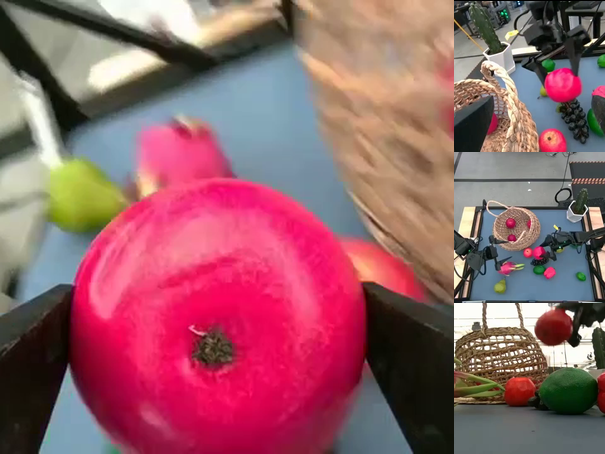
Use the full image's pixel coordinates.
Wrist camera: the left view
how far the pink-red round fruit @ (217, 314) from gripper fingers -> 1.0 inches.
